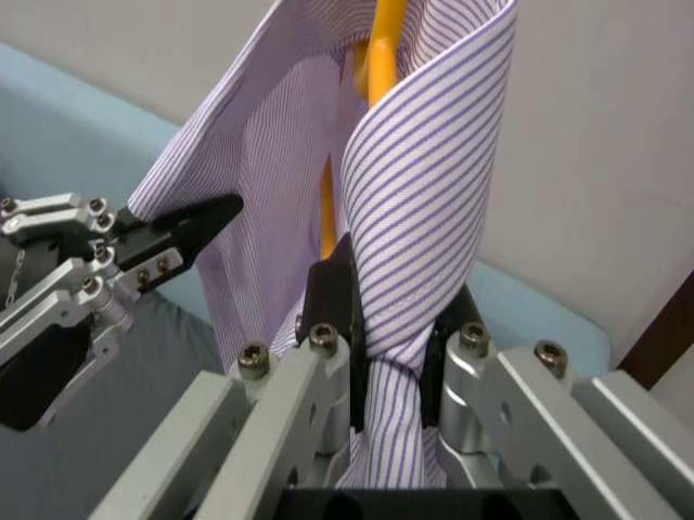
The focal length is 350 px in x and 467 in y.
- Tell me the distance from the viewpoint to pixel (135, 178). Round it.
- I'd say 98 centimetres.
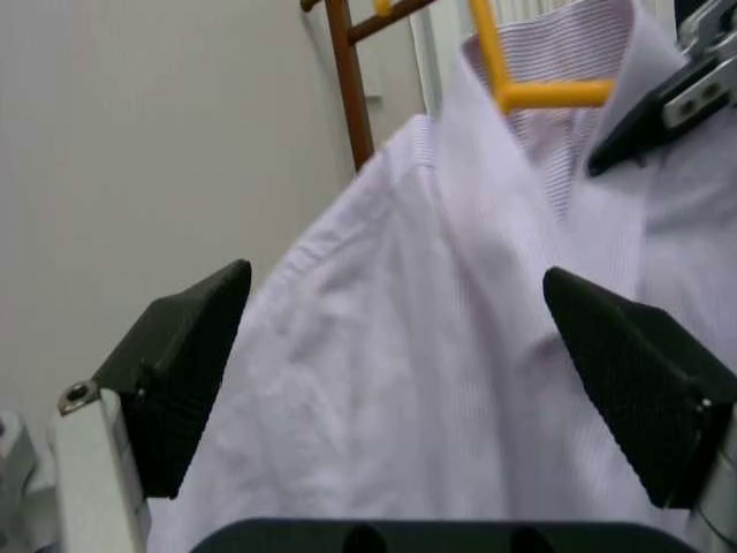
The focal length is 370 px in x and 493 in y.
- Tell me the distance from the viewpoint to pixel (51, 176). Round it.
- I'd say 47 centimetres.
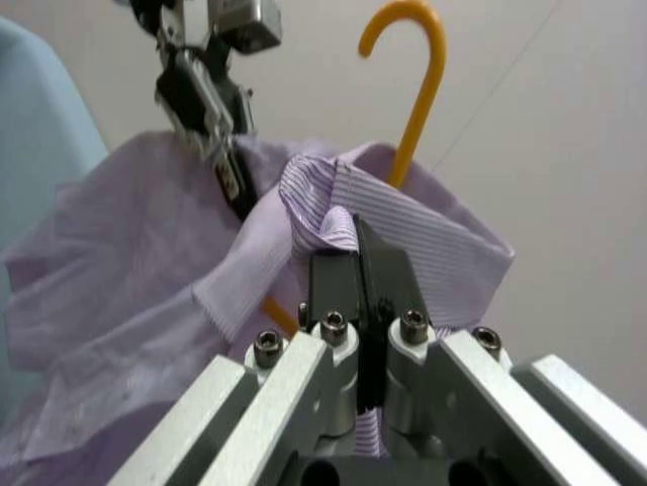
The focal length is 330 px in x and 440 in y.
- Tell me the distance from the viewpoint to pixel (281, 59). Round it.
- I'd say 90 centimetres.
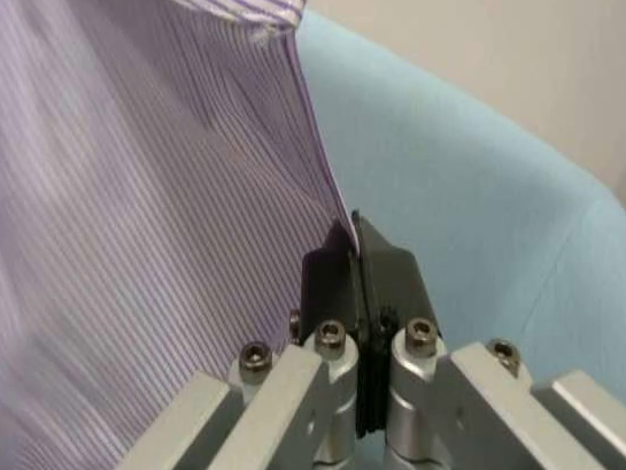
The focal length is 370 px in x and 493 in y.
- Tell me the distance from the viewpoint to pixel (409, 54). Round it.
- I'd say 48 centimetres.
